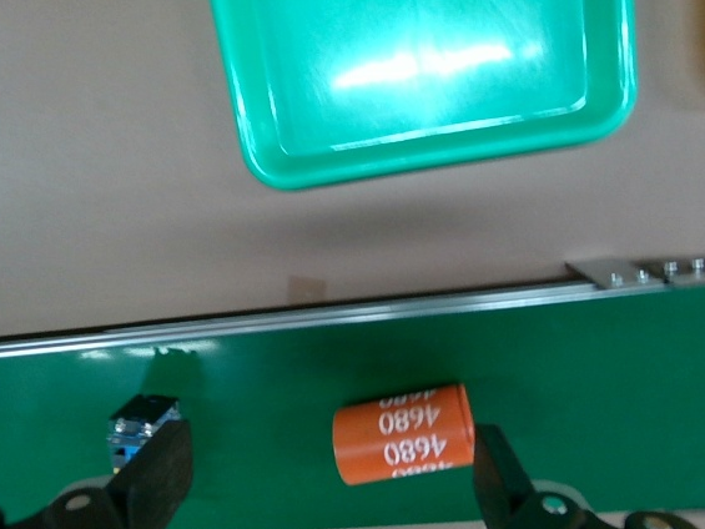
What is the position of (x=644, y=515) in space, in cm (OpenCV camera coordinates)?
(6.1, 5.2, 9.8)

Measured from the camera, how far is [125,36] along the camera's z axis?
0.339 metres

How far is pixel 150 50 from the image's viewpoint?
1.111 ft

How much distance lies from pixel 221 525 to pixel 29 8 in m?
0.386

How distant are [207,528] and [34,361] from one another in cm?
16.4

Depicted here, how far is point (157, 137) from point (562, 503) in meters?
0.343

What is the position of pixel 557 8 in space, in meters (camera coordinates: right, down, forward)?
(0.130, -0.163, 0.299)

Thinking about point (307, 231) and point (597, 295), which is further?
point (307, 231)

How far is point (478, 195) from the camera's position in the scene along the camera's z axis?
0.335 m

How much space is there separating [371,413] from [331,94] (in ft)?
0.692

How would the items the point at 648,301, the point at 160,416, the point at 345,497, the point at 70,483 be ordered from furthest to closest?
1. the point at 70,483
2. the point at 345,497
3. the point at 160,416
4. the point at 648,301

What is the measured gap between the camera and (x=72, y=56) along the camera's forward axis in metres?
0.346

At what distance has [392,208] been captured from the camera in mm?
345

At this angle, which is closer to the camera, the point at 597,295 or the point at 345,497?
the point at 597,295

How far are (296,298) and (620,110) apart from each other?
254 millimetres

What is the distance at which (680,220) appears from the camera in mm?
322

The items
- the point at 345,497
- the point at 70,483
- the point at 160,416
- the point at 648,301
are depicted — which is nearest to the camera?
the point at 648,301

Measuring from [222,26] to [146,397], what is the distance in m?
0.243

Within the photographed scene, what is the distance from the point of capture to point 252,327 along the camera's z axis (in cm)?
30.6

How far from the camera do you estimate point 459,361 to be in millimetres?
292

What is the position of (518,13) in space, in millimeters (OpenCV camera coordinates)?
(107, -161, 303)

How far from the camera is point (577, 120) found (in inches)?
11.91

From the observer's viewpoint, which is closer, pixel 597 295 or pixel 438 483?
pixel 597 295
